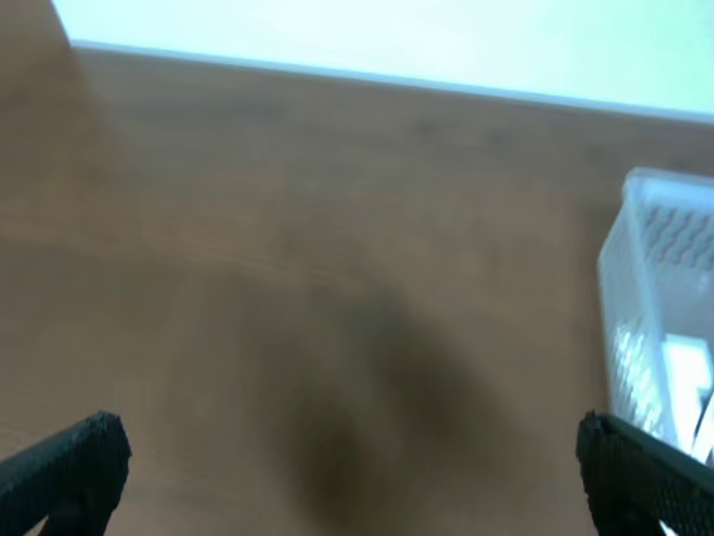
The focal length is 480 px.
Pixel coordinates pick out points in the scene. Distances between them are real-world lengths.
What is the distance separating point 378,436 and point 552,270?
0.731ft

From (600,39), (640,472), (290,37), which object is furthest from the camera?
(290,37)

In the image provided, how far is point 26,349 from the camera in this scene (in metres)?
0.375

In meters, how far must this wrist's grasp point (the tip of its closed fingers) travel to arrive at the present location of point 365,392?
0.273

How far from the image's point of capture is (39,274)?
0.421 metres

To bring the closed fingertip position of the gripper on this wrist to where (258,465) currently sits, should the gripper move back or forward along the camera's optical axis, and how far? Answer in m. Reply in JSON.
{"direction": "forward", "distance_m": 0.231}

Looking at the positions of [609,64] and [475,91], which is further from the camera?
[475,91]

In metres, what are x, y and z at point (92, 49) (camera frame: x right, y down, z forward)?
(-0.371, -0.306, 0.668)

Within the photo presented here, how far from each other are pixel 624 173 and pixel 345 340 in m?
0.365

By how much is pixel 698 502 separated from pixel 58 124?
2.179 feet

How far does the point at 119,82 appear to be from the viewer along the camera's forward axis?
616mm

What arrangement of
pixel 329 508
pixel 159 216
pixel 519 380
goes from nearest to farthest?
pixel 329 508 → pixel 519 380 → pixel 159 216

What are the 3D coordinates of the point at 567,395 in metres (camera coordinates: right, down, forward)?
(0.158, 0.096, 0.364)

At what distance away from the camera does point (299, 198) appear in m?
0.489

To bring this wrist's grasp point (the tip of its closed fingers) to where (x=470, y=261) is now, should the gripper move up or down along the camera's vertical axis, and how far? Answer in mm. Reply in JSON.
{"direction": "up", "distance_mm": 40}

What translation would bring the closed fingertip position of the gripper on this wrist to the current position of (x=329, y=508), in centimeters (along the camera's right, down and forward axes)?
(-1.5, 12.2, 21.6)

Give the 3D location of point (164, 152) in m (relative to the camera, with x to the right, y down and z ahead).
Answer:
(-0.213, -0.127, 0.530)

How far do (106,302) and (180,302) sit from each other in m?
0.063

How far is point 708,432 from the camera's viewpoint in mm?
342

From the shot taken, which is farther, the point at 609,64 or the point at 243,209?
the point at 609,64

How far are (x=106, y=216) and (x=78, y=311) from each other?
0.111 m

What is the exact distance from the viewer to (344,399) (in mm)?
357

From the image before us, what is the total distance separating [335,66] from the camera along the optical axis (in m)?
0.626

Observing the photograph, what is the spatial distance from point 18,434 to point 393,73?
543 millimetres

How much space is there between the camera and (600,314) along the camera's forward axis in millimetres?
410

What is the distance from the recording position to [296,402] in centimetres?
35.5

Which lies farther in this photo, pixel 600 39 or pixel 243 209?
pixel 600 39
